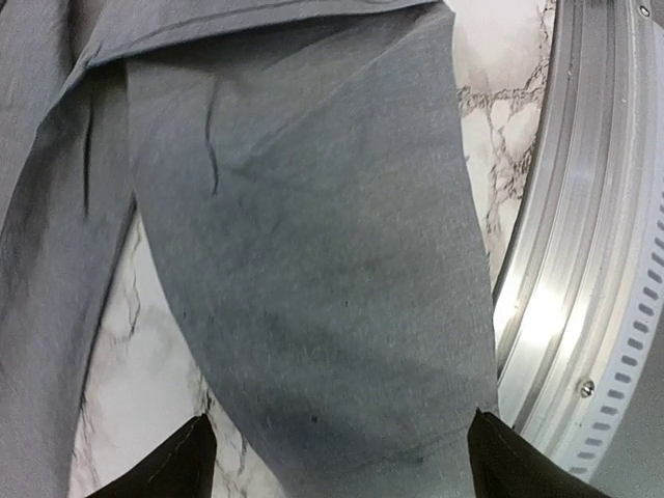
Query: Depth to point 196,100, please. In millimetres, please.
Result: 144 mm.
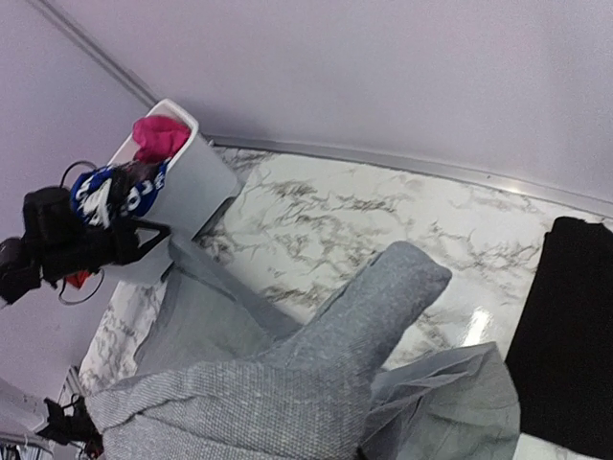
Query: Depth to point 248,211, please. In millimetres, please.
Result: 605 mm.
